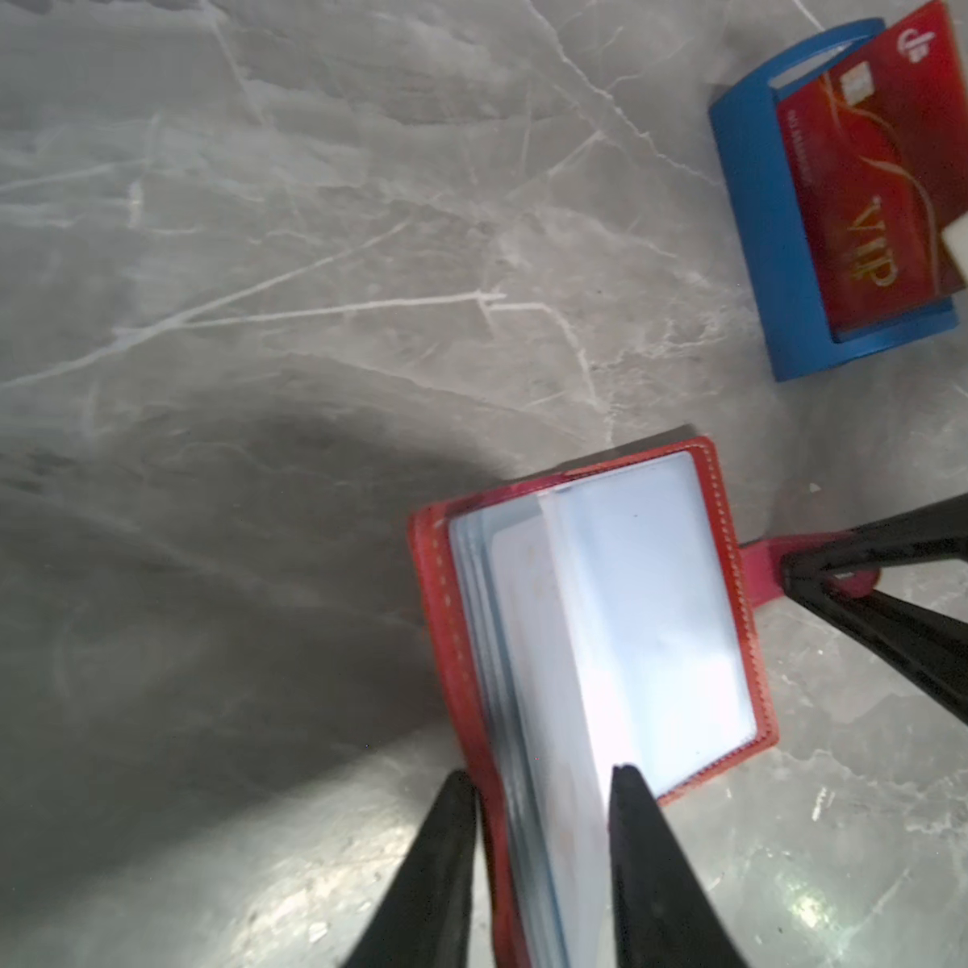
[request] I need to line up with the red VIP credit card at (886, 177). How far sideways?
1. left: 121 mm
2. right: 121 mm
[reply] 2
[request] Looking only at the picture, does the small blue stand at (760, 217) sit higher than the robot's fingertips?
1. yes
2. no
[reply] 1
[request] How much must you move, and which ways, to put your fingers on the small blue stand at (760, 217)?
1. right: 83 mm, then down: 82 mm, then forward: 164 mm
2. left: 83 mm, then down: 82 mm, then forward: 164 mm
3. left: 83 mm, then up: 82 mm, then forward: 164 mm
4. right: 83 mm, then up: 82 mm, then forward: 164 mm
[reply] 4
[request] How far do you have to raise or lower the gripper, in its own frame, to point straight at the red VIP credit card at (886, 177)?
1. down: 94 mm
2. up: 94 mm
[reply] 2
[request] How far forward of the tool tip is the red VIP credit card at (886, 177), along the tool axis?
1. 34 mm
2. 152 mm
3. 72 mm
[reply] 2
